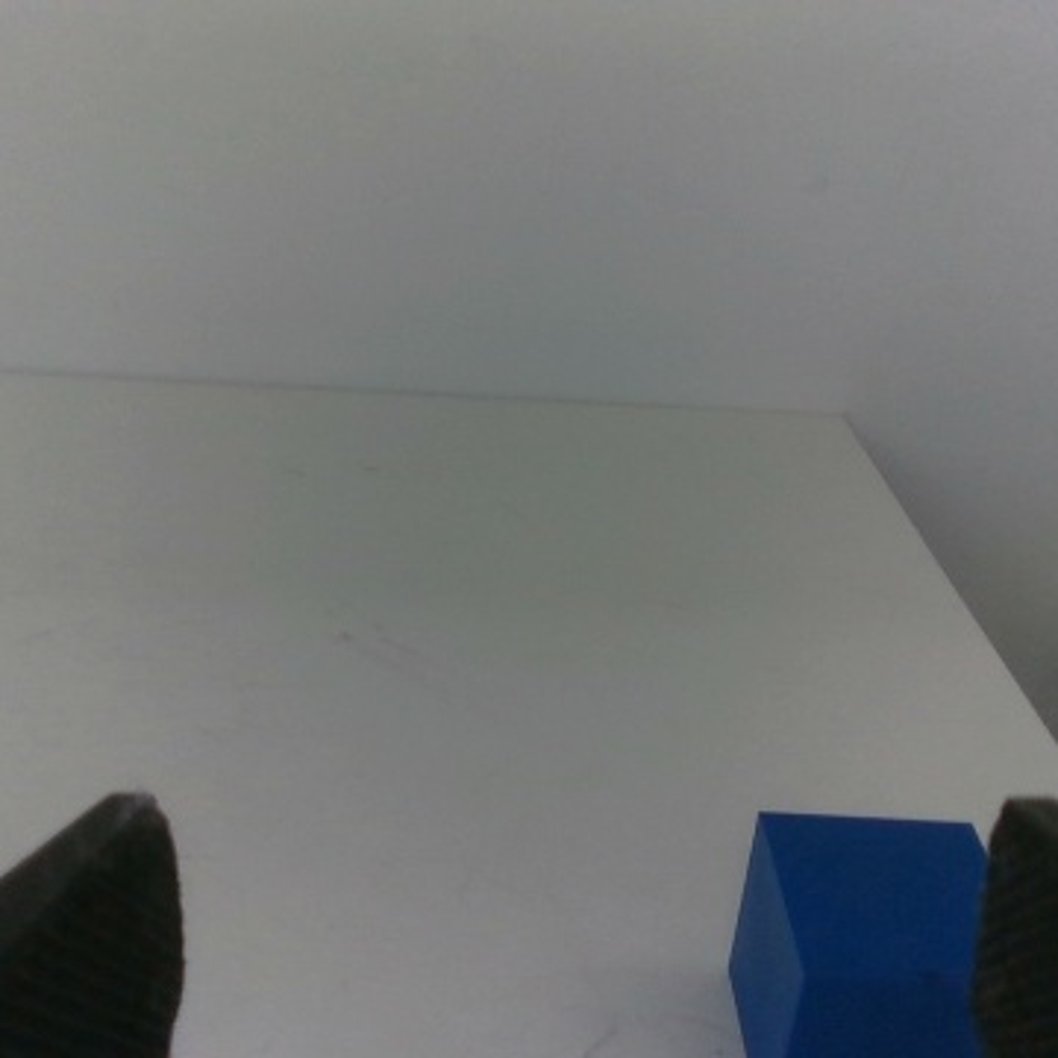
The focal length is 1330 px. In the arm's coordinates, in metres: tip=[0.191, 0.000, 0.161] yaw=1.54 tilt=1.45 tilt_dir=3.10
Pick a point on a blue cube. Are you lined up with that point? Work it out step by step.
Blue cube: at (853, 938)
Going straight down, the gripper lands: below the picture
Offset right in the picture ≈ 0.072 m
Offset up in the picture ≈ 0.109 m
Picture right, in the arm's axes = (cos(yaw), sin(yaw)) = (cos(1.54), sin(1.54)) = (0.031, 1.000)
Picture up, in the arm's axes = (-sin(yaw), cos(yaw)) = (-1.000, 0.031)
Move = offset right × picture right + offset up × picture up = 0.072 × (0.031, 1.000) + 0.109 × (-1.000, 0.031) = (-0.107, 0.075) m
Target = tip + move = (0.191, 0.000) + (-0.107, 0.075) = (0.084, 0.075) m
Distance to move = √((-0.107)² + 0.075²) = 0.131 m
Lined up (within 0.02 m)? 0.131 ≥ 0.02, so no
